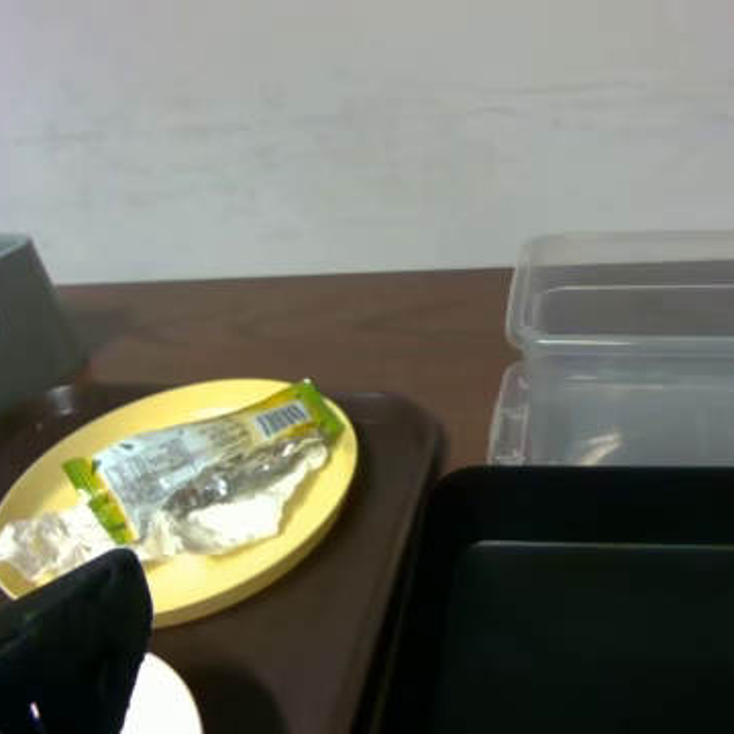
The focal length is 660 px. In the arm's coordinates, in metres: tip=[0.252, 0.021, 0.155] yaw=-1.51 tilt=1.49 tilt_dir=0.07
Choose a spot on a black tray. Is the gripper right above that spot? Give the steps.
Black tray: at (600, 618)
Where the gripper would land: below the image
Offset right in the image ~ 0.044 m
Offset up in the image ~ 0.126 m
Image right, in the arm's axes = (cos(yaw), sin(yaw)) = (cos(-1.51), sin(-1.51)) = (0.061, -0.998)
Image up, in the arm's axes = (-sin(yaw), cos(yaw)) = (0.998, 0.061)
Move = offset right * image right + offset up * image up = 0.044 * (0.061, -0.998) + 0.126 * (0.998, 0.061) = (0.128, -0.036) m
New position = tip + move = (0.252, 0.021) + (0.128, -0.036) = (0.380, -0.015) m
Distance to move = sqrt(0.128**2 + (-0.036)**2) = 0.133 m
Lined up (within 0.02 m)? 0.133 >= 0.02, so no
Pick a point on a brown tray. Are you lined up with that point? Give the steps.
Brown tray: at (270, 659)
Where the gripper would land: below the image
Offset right in the image ~ -0.095 m
Offset up in the image ~ 0.113 m
Image right, in the arm's axes = (cos(yaw), sin(yaw)) = (cos(-1.51), sin(-1.51)) = (0.061, -0.998)
Image up, in the arm's axes = (-sin(yaw), cos(yaw)) = (0.998, 0.061)
Move = offset right * image right + offset up * image up = -0.095 * (0.061, -0.998) + 0.113 * (0.998, 0.061) = (0.107, 0.102) m
New position = tip + move = (0.252, 0.021) + (0.107, 0.102) = (0.359, 0.123) m
Distance to move = sqrt(0.107**2 + 0.102**2) = 0.148 m
Lined up (within 0.02 m)? 0.148 >= 0.02, so no
